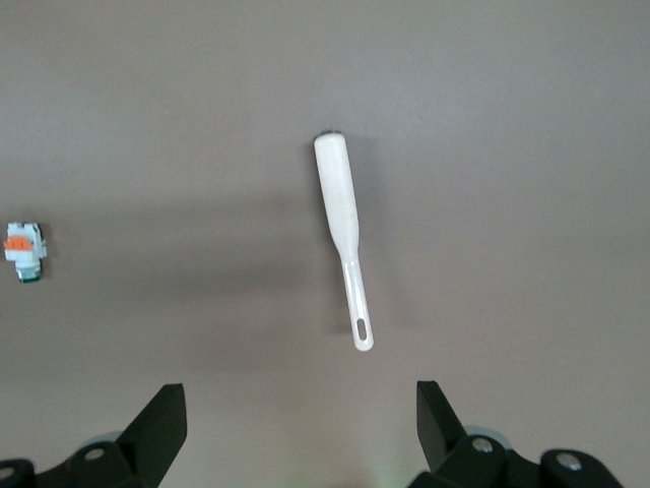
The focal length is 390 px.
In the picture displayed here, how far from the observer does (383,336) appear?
0.59m

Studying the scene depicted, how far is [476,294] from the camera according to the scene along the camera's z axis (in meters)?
0.57

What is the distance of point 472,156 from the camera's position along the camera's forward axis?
524mm

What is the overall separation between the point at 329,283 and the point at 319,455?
11.91 inches

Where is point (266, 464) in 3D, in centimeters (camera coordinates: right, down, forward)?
(-10.1, 36.3, 64.9)

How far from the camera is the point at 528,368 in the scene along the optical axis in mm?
601

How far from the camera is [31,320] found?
590 mm

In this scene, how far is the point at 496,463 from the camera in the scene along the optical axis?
10.0 cm

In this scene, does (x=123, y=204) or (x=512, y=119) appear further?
(x=123, y=204)

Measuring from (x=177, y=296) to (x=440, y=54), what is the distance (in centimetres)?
49.0

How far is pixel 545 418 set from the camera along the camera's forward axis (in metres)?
0.62

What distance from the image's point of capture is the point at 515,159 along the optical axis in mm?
524

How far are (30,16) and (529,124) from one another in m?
0.65

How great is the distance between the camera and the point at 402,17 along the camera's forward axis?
19.03 inches

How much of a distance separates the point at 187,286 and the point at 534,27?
57.6cm

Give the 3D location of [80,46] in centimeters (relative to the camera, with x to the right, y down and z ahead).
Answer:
(-31.4, -25.4, 49.6)

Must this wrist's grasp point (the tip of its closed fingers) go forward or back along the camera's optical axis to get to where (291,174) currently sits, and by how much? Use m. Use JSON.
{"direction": "forward", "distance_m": 0.370}

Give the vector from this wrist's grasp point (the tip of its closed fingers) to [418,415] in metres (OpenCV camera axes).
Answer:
(0.061, 0.033, 0.049)

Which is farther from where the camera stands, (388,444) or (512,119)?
(388,444)

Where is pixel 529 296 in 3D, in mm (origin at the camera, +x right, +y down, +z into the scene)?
(296, 74, 572)

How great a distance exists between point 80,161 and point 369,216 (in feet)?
1.32

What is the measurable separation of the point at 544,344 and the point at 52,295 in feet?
2.44

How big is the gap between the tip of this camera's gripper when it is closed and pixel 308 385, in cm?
47.7

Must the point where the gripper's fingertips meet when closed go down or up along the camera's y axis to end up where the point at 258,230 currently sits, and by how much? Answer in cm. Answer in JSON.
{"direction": "up", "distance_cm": 8.1}

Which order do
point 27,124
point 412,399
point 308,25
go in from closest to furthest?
point 308,25 < point 27,124 < point 412,399

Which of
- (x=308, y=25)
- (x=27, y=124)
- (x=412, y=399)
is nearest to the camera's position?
(x=308, y=25)

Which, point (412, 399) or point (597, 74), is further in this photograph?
point (412, 399)
